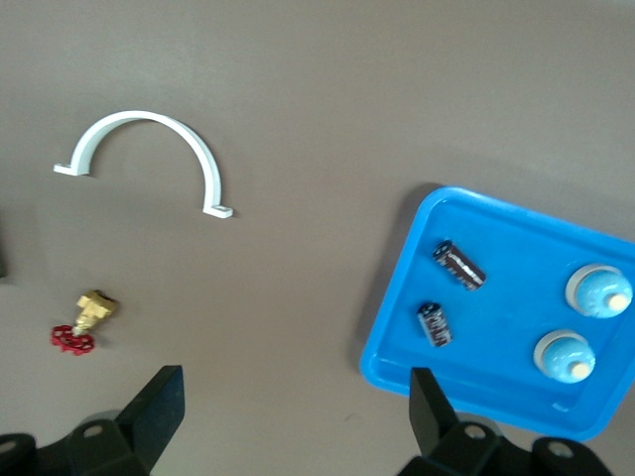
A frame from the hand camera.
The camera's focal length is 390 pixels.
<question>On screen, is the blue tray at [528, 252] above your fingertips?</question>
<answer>Yes.</answer>
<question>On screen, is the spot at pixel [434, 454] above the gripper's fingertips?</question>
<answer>No.</answer>
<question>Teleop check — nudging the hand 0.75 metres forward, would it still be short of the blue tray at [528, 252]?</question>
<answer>no</answer>
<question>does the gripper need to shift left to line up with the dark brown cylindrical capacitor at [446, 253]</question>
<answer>no</answer>
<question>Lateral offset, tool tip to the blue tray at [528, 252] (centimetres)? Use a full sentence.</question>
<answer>Centering the tool tip on the blue tray at [528, 252] calls for a sideways translation of 26.0 centimetres to the right.</answer>
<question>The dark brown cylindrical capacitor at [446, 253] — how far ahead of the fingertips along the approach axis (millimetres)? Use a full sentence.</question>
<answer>Along the gripper's pointing direction, the dark brown cylindrical capacitor at [446, 253] lies ahead of the fingertips by 274 millimetres.</answer>
